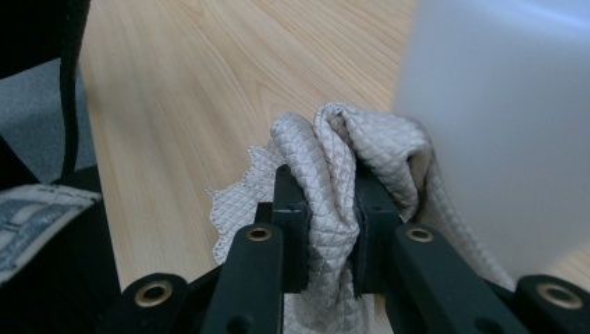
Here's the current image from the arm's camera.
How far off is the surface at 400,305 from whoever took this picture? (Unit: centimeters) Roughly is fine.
7 centimetres

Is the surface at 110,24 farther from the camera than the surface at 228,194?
yep

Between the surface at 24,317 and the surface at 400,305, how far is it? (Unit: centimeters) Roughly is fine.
25 centimetres

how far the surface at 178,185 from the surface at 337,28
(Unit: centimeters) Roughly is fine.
20 centimetres

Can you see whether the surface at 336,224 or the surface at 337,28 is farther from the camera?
the surface at 337,28

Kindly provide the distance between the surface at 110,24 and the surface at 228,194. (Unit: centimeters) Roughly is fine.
28 centimetres

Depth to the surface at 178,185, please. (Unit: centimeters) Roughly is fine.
19 centimetres

